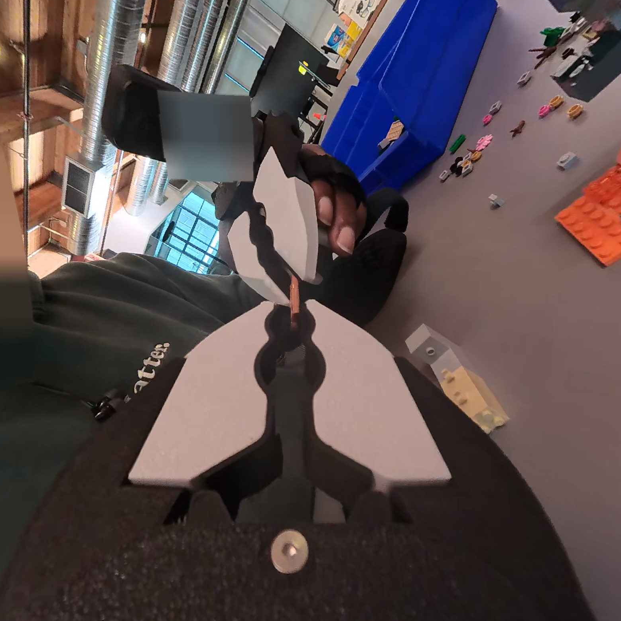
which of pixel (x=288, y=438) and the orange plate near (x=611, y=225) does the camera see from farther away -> pixel (x=288, y=438)
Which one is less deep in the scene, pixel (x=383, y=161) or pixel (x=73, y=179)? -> pixel (x=383, y=161)
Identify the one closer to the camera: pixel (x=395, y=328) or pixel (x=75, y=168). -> pixel (x=395, y=328)
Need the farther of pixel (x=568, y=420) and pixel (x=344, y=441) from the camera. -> pixel (x=568, y=420)
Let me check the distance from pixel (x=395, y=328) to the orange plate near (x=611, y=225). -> ~5.8 inches
